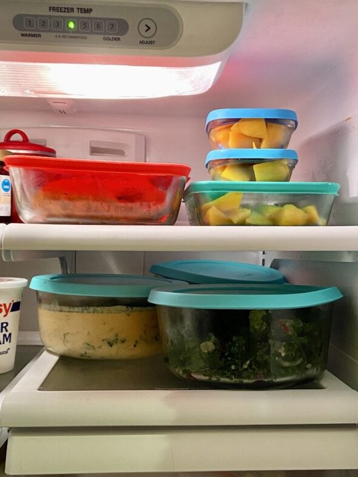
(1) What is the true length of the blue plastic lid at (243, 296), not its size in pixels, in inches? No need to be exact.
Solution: ~8 in
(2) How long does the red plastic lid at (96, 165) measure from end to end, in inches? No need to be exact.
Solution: ~8 in
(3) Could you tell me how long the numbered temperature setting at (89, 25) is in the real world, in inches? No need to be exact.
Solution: ~8 in
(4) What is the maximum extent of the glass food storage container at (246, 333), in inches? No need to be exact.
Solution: ~7 in
